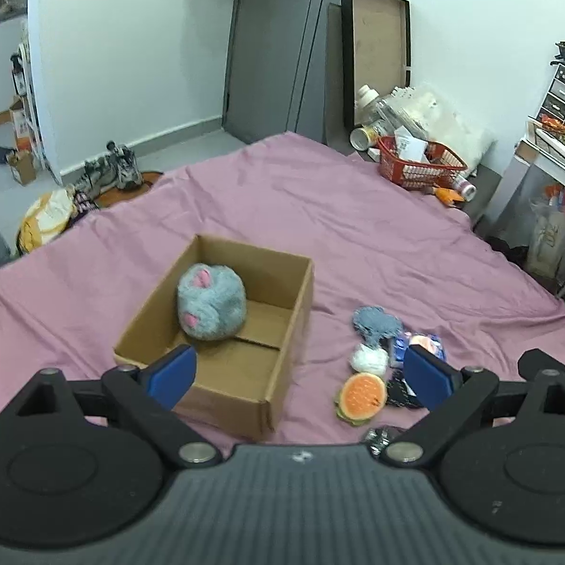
Which side of the orange burger-like toy, right or left in the image, would need padding to protect it from a sideways knock against the fluffy grey plush? left
To get the fluffy grey plush sliding toward the white ball, which side of it do I hit, left or right, camera view? left
Someone sees this photo reflected in a mirror. Which half, left or right, should they look at to find the part of the red basket seen at <419, 166>? left
Going by the picture, should the white ball be shifted right or left to make it more off-centre? right
Rotating the image by a half turn, which half holds the red basket seen at <419, 166>, left or right? left
